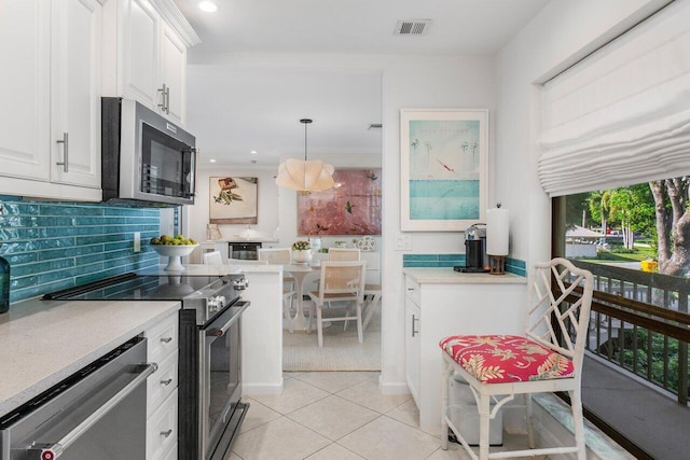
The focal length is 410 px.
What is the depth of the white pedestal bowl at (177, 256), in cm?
251.0
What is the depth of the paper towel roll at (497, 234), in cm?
250.4
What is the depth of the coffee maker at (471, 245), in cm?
269.5
